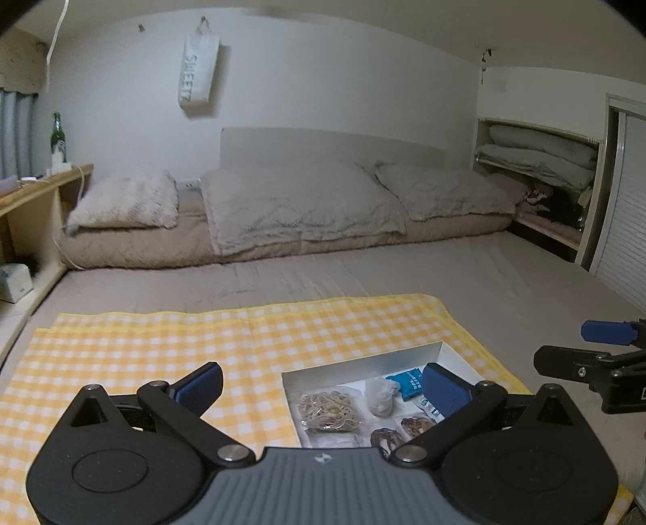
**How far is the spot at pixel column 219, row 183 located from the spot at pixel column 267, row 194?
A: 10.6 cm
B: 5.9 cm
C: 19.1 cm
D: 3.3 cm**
C: 19.1 cm

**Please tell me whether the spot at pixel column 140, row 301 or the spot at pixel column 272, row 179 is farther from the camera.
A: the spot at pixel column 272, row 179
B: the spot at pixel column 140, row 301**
A: the spot at pixel column 272, row 179

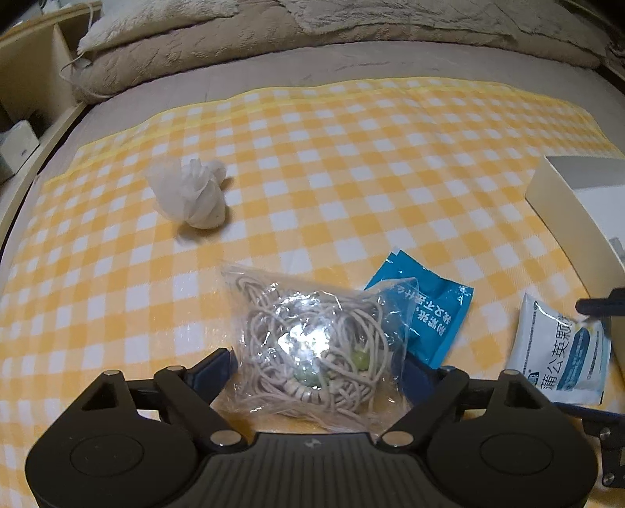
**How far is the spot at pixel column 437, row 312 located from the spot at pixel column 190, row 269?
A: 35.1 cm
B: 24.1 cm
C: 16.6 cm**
C: 16.6 cm

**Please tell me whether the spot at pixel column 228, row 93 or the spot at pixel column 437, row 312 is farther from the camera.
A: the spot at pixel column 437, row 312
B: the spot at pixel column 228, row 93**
B: the spot at pixel column 228, row 93

